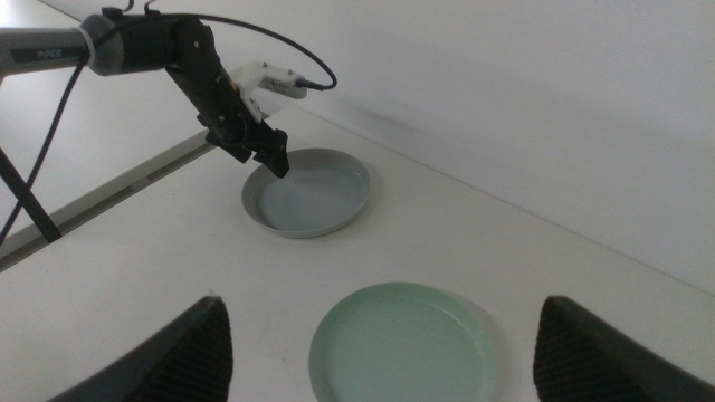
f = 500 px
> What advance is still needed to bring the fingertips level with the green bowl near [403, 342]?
35.1 centimeters
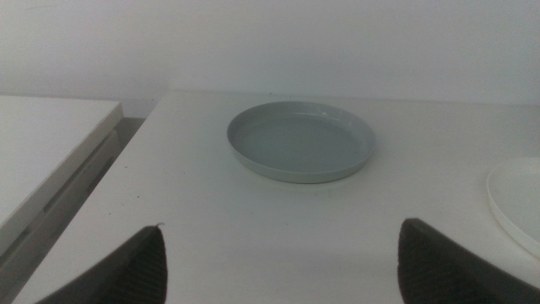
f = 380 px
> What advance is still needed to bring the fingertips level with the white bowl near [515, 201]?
24.3 centimeters
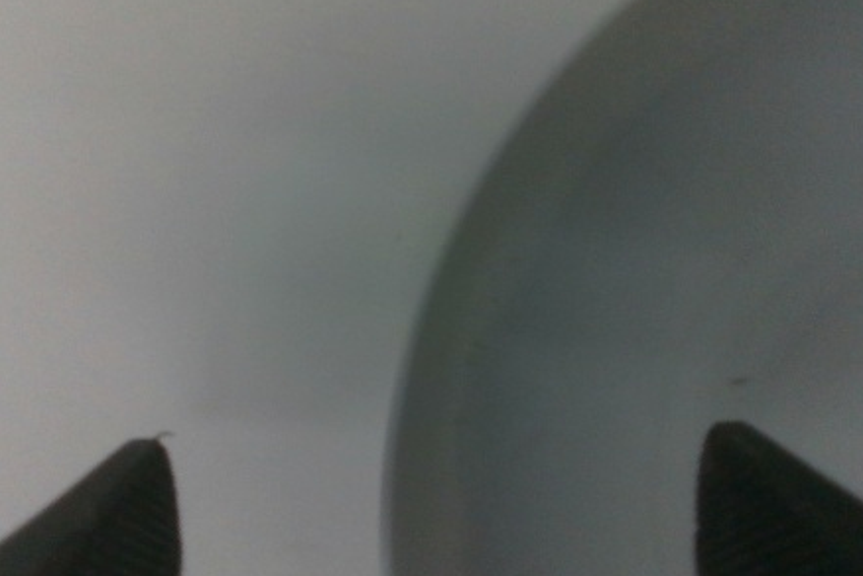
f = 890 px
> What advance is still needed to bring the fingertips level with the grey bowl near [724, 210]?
3.6 centimeters
